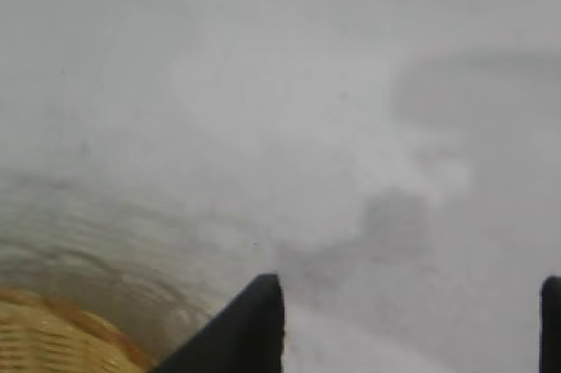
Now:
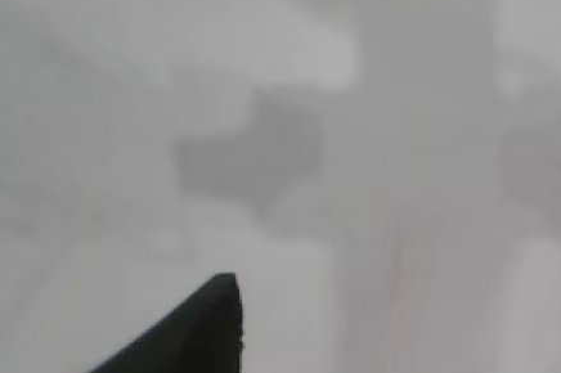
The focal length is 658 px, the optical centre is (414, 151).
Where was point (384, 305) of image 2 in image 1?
out of view
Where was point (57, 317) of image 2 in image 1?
out of view
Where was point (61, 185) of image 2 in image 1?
[470, 357]
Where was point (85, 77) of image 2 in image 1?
[517, 258]
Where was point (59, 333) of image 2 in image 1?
out of view
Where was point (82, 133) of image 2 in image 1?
[502, 310]
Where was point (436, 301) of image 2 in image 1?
out of view
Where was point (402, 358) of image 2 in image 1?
out of view
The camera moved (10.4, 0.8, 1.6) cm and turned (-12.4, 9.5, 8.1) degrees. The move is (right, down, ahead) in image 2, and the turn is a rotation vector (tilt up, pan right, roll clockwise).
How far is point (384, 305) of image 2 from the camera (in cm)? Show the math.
In image 1: out of view, so can't triangulate
Estimated depth: about 24.3 cm
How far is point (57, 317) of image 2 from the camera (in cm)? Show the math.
In image 1: out of view, so can't triangulate
Estimated depth: about 23.3 cm
